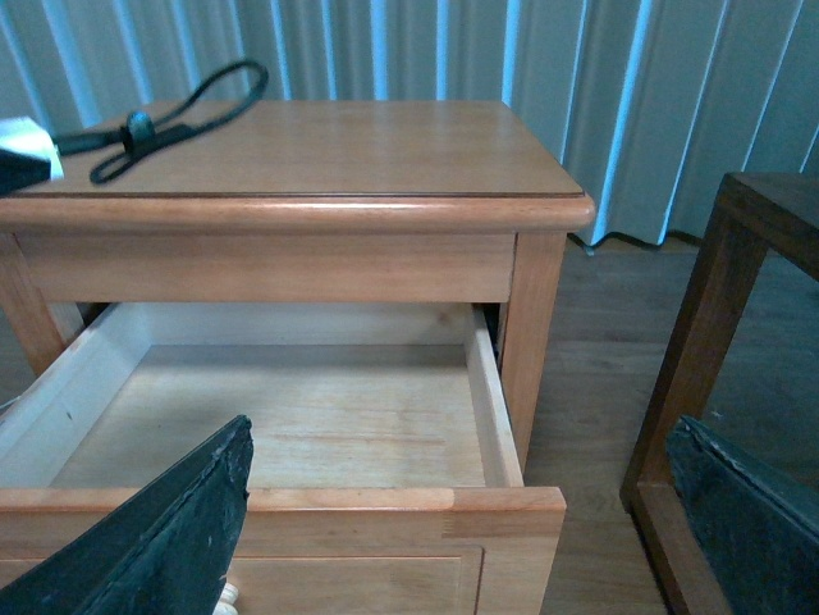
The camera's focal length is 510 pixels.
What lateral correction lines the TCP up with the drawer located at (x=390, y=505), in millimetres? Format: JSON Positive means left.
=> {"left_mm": 18}
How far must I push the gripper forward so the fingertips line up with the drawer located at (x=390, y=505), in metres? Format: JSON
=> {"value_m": 0.095}
